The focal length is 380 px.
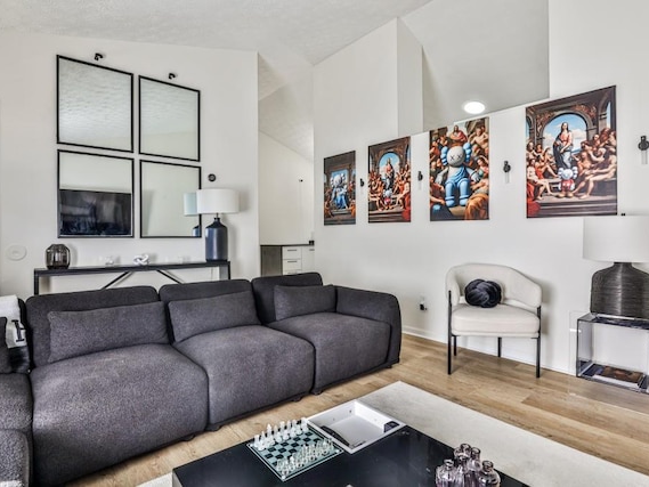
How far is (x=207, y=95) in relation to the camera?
4.83 meters

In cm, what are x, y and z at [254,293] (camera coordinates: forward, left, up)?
(319, 58, -42)

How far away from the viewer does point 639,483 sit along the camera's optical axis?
65.4 inches

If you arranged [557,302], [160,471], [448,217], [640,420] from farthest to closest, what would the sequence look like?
[448,217] > [557,302] > [640,420] > [160,471]

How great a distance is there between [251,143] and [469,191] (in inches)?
116

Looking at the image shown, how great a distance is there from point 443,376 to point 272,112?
5.60 metres

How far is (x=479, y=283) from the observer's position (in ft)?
10.7

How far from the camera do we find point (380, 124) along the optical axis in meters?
4.56

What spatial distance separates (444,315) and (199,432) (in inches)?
105

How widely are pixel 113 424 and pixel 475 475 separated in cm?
162

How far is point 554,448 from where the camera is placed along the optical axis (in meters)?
1.95

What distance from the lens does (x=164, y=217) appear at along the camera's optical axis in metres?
4.51

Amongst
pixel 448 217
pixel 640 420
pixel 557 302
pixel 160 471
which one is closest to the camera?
pixel 160 471

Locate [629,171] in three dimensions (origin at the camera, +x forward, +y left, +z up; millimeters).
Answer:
(2695, -2215, 522)

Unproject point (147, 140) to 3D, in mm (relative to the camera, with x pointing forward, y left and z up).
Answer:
(4416, 2040, 1186)

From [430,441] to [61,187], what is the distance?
416cm

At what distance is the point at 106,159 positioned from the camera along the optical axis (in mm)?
4154

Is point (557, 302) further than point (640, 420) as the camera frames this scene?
Yes

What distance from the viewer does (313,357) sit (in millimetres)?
2610

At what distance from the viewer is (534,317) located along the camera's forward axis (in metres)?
2.89

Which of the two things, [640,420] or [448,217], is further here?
[448,217]

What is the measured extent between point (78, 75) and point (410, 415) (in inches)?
178

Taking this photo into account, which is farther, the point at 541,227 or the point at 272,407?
the point at 541,227
